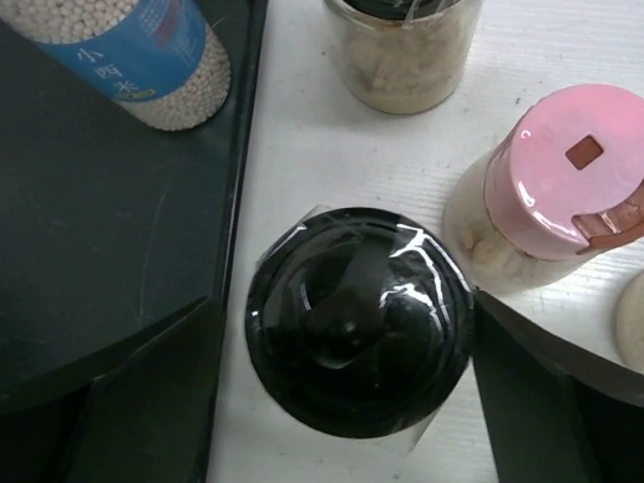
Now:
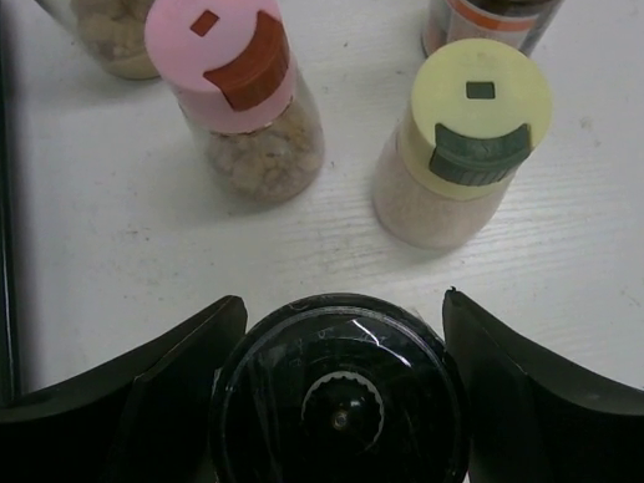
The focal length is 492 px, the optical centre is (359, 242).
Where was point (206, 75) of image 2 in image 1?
[573, 219]
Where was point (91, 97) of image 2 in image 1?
[330, 118]
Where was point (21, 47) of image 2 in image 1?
[270, 46]
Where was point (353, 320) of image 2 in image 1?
moved
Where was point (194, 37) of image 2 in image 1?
[569, 168]
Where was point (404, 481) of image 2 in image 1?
moved
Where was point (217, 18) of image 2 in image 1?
[600, 149]
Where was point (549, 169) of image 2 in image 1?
out of view
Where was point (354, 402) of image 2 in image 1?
moved
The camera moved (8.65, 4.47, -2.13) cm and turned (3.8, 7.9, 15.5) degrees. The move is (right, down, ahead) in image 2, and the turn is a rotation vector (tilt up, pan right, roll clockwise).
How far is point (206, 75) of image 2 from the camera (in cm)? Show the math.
Match in image 1: (573, 219)
Lens distortion: small
Without the rotation = (573, 219) rotated by (-3.8, -7.9, -15.5) degrees = (488, 207)
Shift in x = 488 − 206 = 282 px
Pixels from centre = 488 − 359 = 129 px
Depth = (focal length × move right − pixels from centre × move ahead) ÷ shift = (492 × 8.65 − 129 × (-2.13)) ÷ 282 = (4255.8 − (-274.77)) ÷ 282 = 4530.57 ÷ 282 = 16.1 cm
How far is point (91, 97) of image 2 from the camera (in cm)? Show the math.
Match in image 1: (330, 118)
Lens distortion: small
Without the rotation = (330, 118) rotated by (-3.8, -7.9, -15.5) degrees = (234, 171)
Shift in x = 234 − 91 = 143 px
Pixels from centre = 234 − 359 = -125 px
Depth = (focal length × move right − pixels from centre × move ahead) ÷ shift = (492 × 8.65 − (-125) × (-2.13)) ÷ 143 = (4255.8 − 266.25) ÷ 143 = 3989.55 ÷ 143 = 27.9 cm
